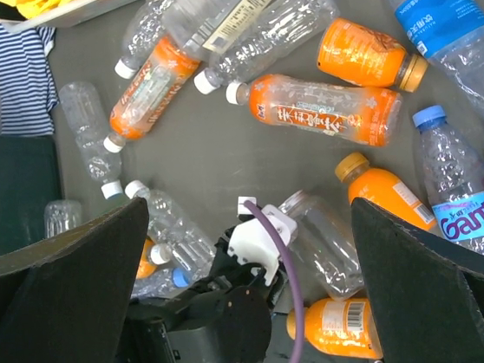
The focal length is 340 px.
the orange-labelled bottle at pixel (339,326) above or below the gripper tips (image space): below
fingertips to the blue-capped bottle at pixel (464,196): 273 mm
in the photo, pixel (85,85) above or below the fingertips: above
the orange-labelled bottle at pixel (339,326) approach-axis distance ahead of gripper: 20 mm
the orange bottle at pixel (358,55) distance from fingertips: 278 mm
